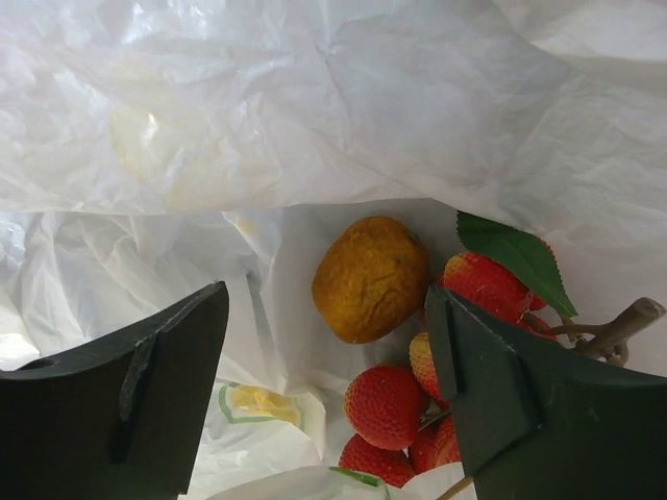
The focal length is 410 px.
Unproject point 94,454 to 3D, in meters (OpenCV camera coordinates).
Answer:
(-0.042, 0.036, 0.071)

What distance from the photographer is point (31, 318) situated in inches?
10.99

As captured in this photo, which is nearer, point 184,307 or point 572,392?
point 572,392

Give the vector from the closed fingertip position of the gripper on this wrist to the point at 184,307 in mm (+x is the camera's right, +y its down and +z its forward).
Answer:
(-40, -1, -32)

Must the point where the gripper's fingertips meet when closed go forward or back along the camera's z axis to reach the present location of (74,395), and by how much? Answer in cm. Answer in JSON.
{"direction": "back", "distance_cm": 8.6}

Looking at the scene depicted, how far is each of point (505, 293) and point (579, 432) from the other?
0.327 ft

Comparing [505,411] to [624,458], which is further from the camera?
[505,411]

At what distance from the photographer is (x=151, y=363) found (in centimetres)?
9.0

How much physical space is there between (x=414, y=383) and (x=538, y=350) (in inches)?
4.37

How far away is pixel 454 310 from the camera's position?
124 mm

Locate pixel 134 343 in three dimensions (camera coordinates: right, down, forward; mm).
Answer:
(-44, 21, 89)

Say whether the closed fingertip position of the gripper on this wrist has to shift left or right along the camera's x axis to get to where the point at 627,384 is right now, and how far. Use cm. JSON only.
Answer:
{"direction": "right", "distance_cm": 4.4}

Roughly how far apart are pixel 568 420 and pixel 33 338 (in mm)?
330

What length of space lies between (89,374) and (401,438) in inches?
5.80

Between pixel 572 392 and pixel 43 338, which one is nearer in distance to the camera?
pixel 572 392

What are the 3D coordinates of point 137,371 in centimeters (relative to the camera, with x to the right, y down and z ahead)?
(-4.1, 2.5, 8.3)

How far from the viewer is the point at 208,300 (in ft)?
0.423

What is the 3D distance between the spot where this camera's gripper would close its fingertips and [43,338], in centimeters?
24.1

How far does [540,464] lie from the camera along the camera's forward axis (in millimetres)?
73

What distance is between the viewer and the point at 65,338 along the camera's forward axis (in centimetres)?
27.5

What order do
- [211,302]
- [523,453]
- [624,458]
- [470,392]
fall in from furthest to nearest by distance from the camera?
[211,302], [470,392], [523,453], [624,458]

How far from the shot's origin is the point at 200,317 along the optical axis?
4.77 inches

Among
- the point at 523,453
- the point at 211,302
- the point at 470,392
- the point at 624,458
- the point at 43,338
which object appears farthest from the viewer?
the point at 43,338

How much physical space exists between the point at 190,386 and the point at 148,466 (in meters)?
0.026

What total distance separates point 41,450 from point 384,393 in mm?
146

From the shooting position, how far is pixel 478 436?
4.07 inches

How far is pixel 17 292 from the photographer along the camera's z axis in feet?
0.907
